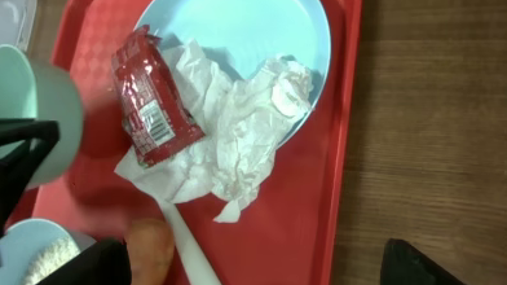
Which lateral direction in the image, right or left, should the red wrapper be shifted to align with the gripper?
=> right
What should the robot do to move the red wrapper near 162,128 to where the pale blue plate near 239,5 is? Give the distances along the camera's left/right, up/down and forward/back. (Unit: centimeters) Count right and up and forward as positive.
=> (5.7, 10.4, 4.6)
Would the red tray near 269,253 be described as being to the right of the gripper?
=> yes
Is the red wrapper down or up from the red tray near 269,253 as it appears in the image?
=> up
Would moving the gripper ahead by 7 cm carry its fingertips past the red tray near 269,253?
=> no
